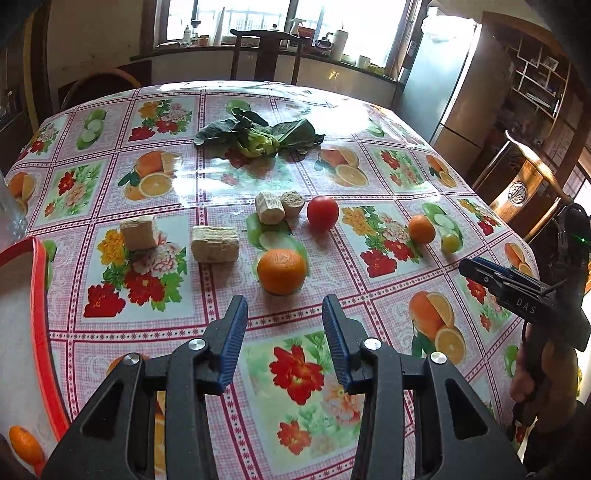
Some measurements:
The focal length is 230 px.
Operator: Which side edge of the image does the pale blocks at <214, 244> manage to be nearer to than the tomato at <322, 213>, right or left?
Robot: left
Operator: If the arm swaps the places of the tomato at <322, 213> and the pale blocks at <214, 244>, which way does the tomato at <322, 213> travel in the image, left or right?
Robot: left
